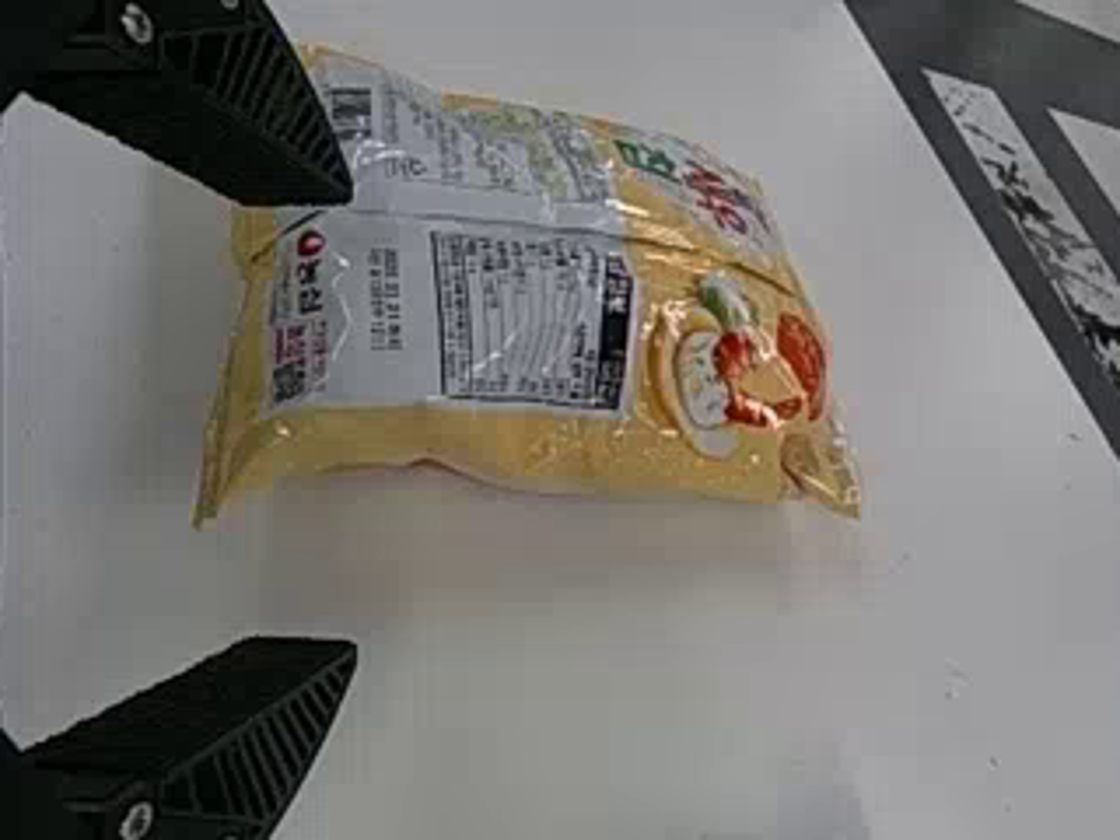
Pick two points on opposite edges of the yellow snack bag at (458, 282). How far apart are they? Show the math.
Physical size: about 20.2 cm
Edges: (247, 285), (797, 279)
Apparent size = sqrt((797 - 247)^2 + (285 - 279)^2) = 550 px
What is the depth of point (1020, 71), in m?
3.071
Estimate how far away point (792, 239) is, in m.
0.433
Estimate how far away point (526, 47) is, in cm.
41.4
